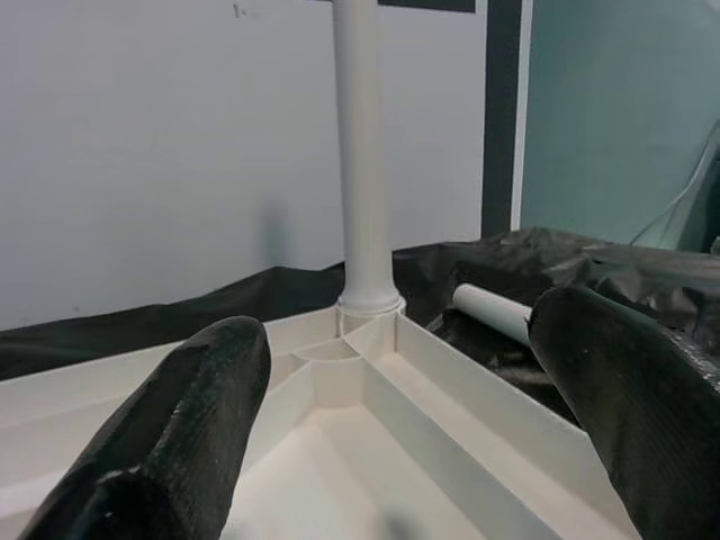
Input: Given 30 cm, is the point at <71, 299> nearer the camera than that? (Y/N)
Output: N
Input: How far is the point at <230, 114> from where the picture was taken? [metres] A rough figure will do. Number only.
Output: 0.55
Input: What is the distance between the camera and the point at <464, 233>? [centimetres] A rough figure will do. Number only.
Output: 81
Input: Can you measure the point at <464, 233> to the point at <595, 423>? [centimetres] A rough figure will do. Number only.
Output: 74
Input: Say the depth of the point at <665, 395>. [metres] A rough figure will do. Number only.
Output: 0.07
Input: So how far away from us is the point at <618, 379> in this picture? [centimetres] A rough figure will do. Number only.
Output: 7
